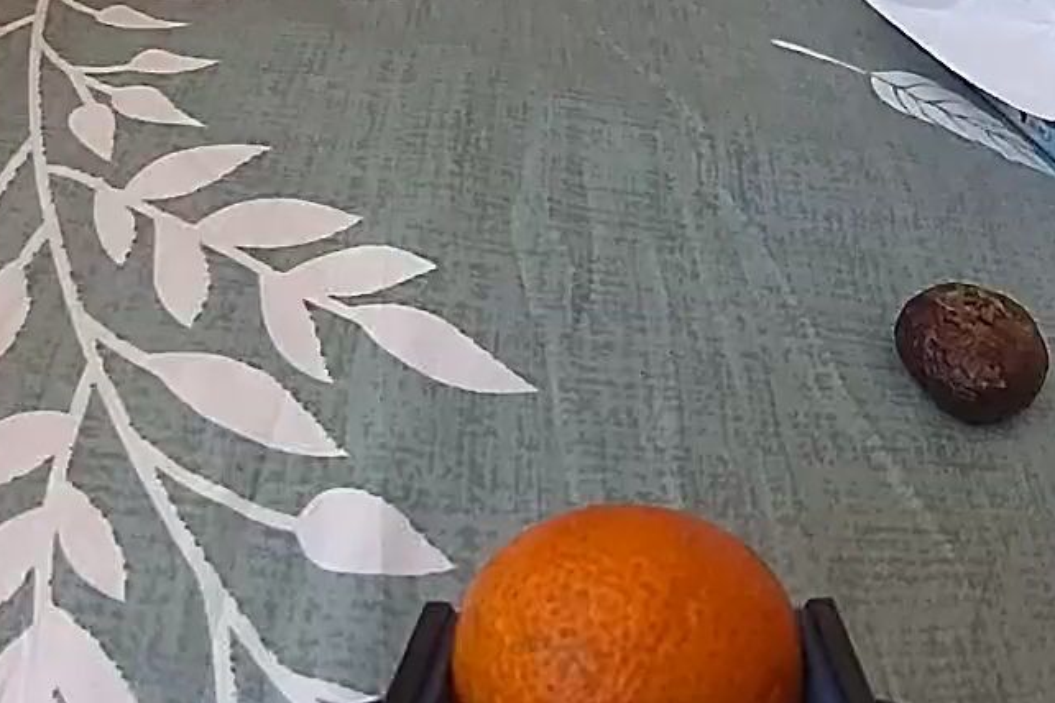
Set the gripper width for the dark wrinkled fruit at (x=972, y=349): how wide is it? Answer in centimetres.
3.8
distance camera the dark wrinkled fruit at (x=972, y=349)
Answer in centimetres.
22.8
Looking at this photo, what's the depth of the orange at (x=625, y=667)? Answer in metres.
0.097
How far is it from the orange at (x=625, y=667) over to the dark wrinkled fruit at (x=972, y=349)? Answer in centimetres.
15.8
